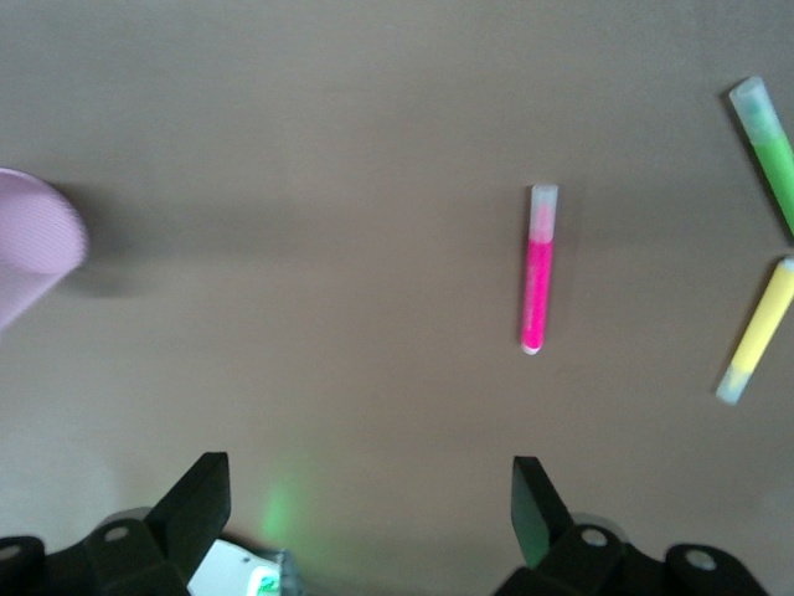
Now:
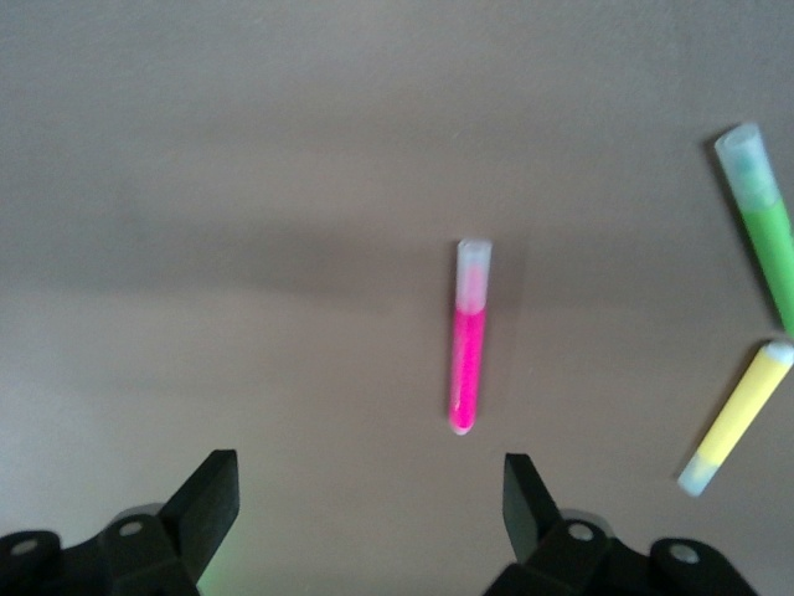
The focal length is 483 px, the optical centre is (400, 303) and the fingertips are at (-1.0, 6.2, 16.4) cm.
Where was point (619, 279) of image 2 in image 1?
[659, 211]
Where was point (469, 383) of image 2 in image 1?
[539, 307]
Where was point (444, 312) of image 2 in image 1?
[519, 247]
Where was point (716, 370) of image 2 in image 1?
[742, 286]
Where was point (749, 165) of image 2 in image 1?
[757, 108]
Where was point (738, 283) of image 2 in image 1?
[755, 208]
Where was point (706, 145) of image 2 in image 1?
[722, 96]
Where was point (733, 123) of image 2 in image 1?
[743, 77]
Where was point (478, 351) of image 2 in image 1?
[547, 278]
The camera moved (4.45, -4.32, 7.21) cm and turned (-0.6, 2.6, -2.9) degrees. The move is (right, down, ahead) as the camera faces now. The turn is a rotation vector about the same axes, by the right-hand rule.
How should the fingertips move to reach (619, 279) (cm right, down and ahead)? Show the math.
In image 1: (659, 211)
Lens distortion: small
With the camera's turn undone = (659, 211) rotated by (0.6, -2.6, 2.9) degrees = (636, 220)
Shift in y = 220 - 279 = -59 px
Pixels from centre = 220 - 303 = -83 px
Depth = (focal length * move down - pixels from centre * move ahead) / shift = (483 * (-4.32) - (-83) * 7.21) / (-59) = (-2086.56 - (-598.43)) / (-59) = -1488.13 / (-59) = 25.2 cm
Right of the camera = (x - centre x) * depth / focal length = (619 - 400) * 25.2 / 483 = 11.4 cm
Down from the camera = (y - centre y) * depth / focal length = (279 - 303) * 25.2 / 483 = -1.3 cm
Offset = (right, down, depth) - fingertips = (11.4, -1.3, 25.2) - (-1.0, 6.2, 16.4) = (12.4, -7.5, 8.8) cm
Between the fingers? no
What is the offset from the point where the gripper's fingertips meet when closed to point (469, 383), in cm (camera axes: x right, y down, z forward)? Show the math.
In image 1: (539, 307)
Lens distortion: small
With the camera's turn undone = (539, 307) rotated by (0.6, -2.6, 2.9) degrees = (515, 308)
Shift in y = 308 - 383 = -75 px
Pixels from centre = 308 - 303 = 5 px
Depth = (focal length * move down - pixels from centre * move ahead) / shift = (483 * (-4.32) - 5 * 7.21) / (-75) = (-2086.56 - 36.05) / (-75) = -2122.61 / (-75) = 28.3 cm
Right of the camera = (x - centre x) * depth / focal length = (469 - 400) * 28.3 / 483 = 4.0 cm
Down from the camera = (y - centre y) * depth / focal length = (383 - 303) * 28.3 / 483 = 4.7 cm
Offset = (right, down, depth) - fingertips = (4.0, 4.7, 28.3) - (-1.0, 6.2, 16.4) = (5.0, -1.5, 11.9) cm
Between the fingers? no
